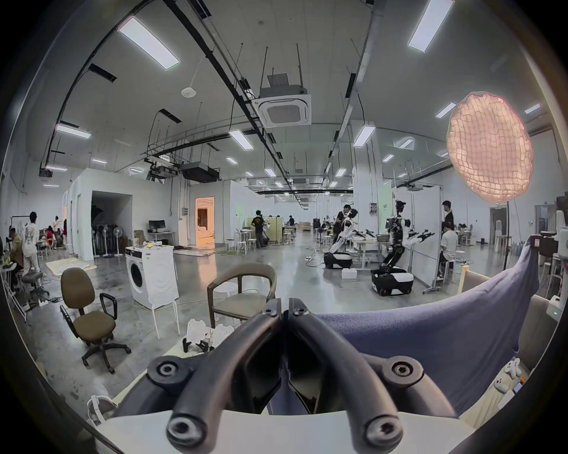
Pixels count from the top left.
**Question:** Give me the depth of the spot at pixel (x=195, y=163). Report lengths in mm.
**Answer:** 5682mm.

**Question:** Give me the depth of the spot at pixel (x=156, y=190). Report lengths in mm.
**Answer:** 5897mm.

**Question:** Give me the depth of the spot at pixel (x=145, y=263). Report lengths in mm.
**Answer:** 1633mm.

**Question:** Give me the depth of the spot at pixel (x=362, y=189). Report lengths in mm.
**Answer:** 5691mm.

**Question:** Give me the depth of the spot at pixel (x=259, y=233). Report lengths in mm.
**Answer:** 7050mm.

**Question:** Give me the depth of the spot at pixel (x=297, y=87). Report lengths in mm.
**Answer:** 2276mm.

